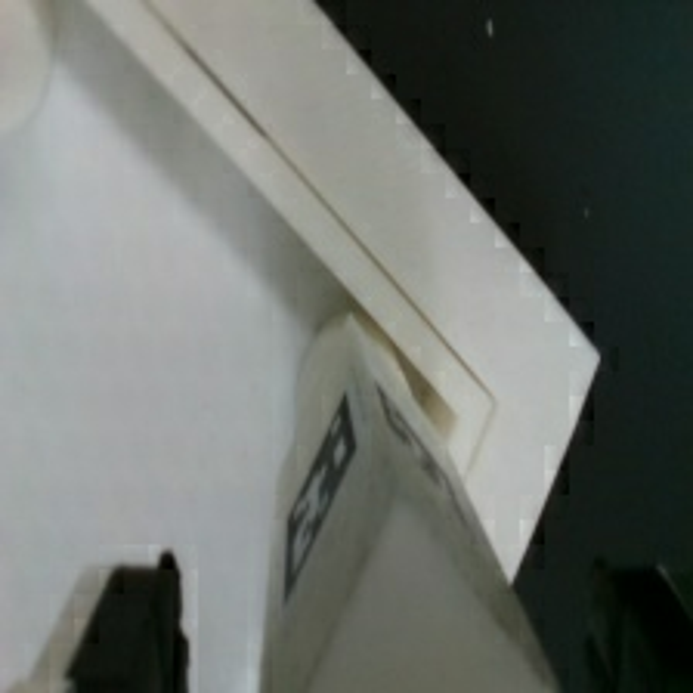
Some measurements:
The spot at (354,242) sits 0.119 meters from the camera.
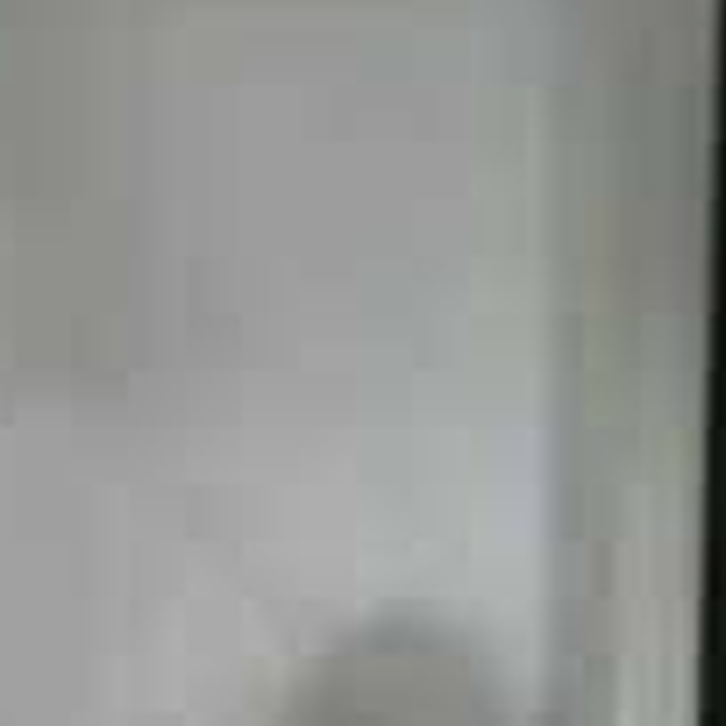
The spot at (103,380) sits 0.109 meters from the camera.
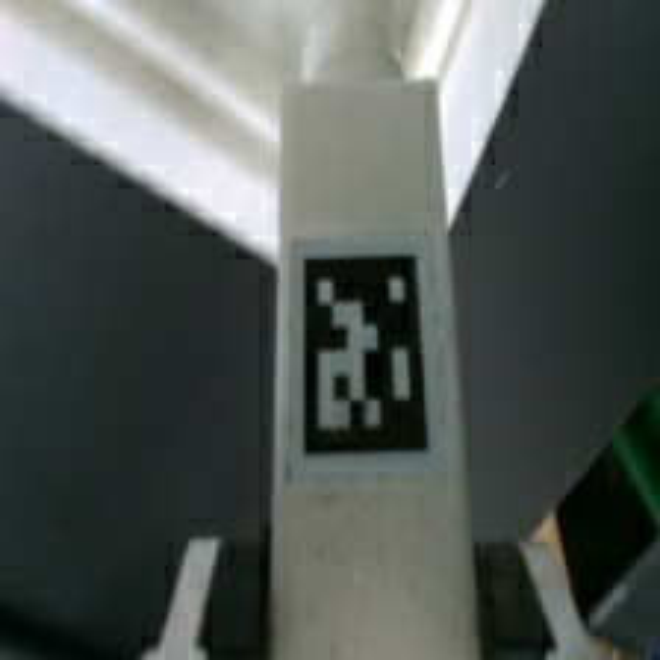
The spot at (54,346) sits 0.249 meters from the camera.
